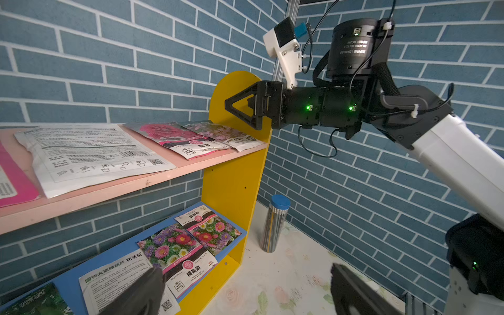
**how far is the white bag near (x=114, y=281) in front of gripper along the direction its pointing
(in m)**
0.148 meters.

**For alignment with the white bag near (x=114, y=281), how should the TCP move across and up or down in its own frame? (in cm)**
Left 25.2 centimeters and down 24.3 centimeters.

